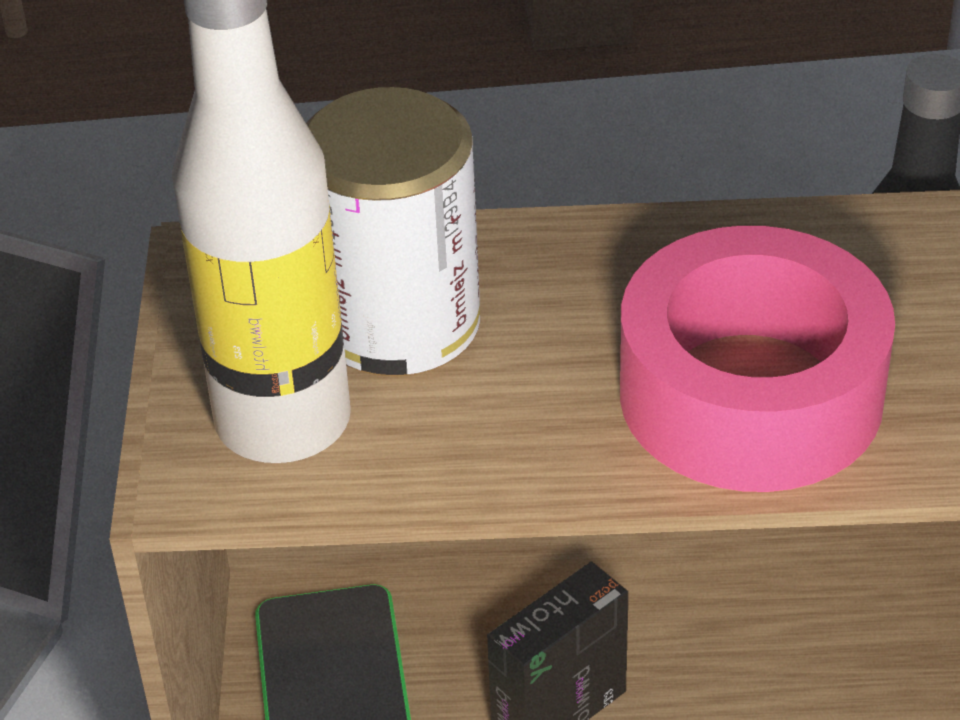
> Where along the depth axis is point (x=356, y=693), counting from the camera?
The depth is 113.7 cm.
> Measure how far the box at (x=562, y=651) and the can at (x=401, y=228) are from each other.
My estimate is 27.9 cm.
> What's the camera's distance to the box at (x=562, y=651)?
Depth: 107.0 cm.
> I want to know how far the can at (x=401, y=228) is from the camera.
The can at (x=401, y=228) sits about 88.9 cm away.
